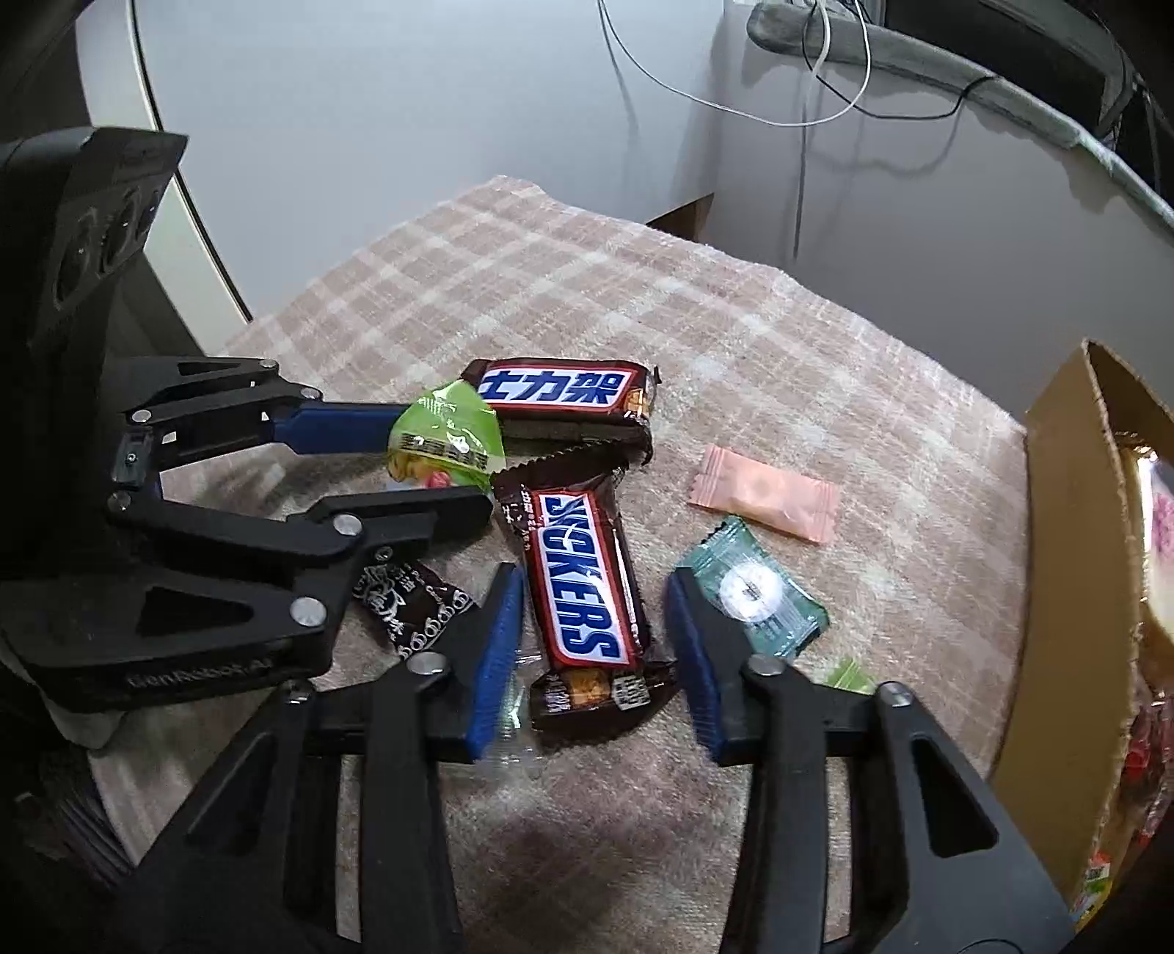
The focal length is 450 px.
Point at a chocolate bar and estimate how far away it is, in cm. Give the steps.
Pixel: (544, 398)
Edge pixels: (552, 440), (566, 359)
Size in the image = √((566 - 552)² + (440 - 359)²) = 82 px
Physical size ≈ 2.8 cm
Depth = focal length · physical size / size in the image = 450 · 2.8 / 82 = 15.4 cm
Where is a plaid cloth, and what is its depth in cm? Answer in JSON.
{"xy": [613, 849], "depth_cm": 8.2}
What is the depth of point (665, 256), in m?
0.219
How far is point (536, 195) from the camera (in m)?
0.276
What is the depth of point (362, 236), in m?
0.269
